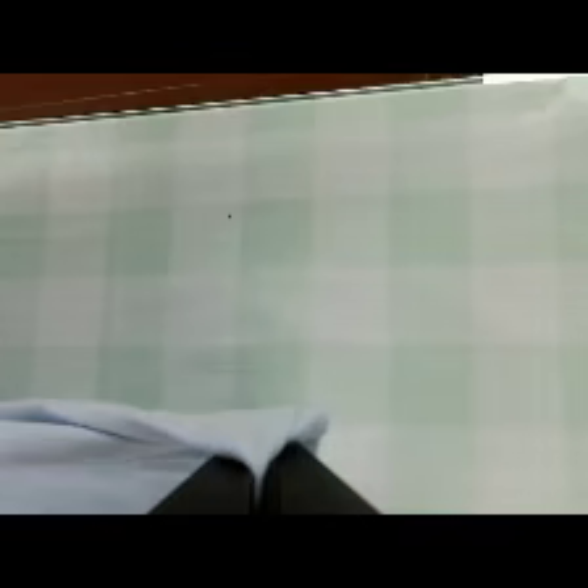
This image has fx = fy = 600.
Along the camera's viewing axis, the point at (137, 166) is 0.344 metres out.
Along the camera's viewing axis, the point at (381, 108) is 0.320 metres out.
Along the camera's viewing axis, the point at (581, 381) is 0.274 metres out.
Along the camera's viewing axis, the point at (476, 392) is 0.280 metres out.
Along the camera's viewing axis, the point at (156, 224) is 0.334 metres out.
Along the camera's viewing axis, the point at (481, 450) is 0.274 metres out.
